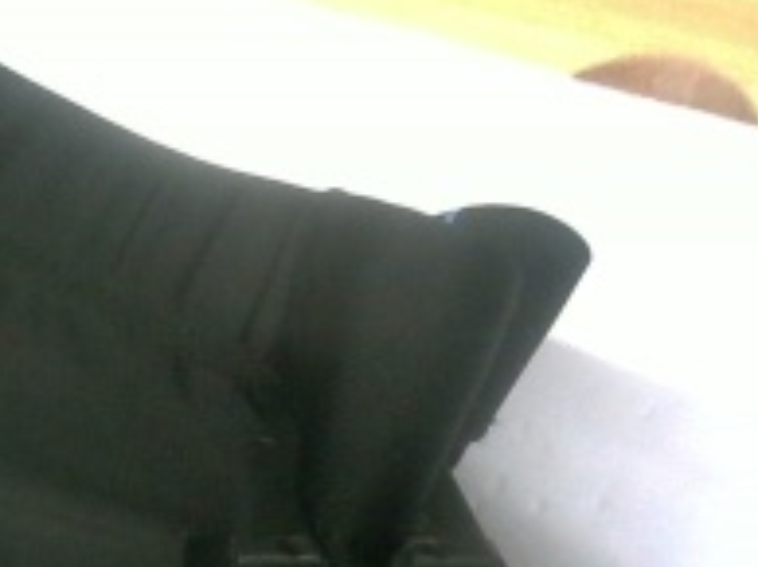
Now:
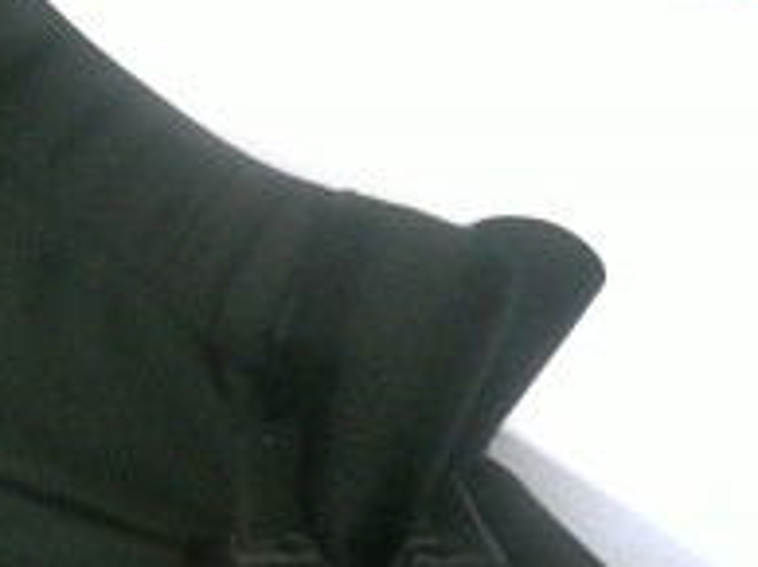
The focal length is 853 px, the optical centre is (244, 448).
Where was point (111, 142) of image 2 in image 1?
moved
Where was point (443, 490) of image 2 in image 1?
on the gripper
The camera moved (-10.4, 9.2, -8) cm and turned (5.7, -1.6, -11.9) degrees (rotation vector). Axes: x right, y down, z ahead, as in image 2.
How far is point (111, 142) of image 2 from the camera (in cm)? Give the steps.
In image 1: it moved, so can't triangulate
Depth ≈ 14.9 cm
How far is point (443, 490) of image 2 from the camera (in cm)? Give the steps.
In image 1: it moves with the camera, so can't triangulate
Depth ≈ 9.0 cm
